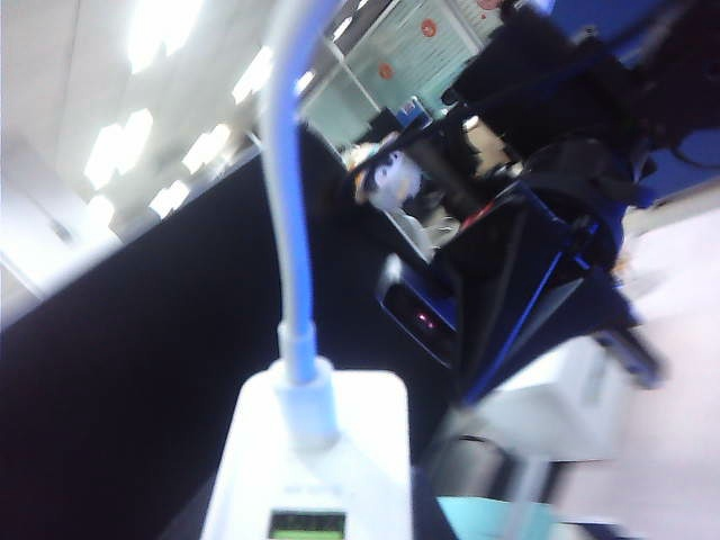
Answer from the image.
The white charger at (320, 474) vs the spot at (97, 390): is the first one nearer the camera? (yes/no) Yes
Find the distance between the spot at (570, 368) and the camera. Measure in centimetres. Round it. 57 cm from the camera.
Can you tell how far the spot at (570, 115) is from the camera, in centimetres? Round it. Estimated at 28 cm.
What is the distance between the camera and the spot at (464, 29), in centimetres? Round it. Its depth is about 446 cm.
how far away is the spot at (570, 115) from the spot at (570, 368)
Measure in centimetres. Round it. ~37 cm
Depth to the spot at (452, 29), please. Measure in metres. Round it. 4.50 m.
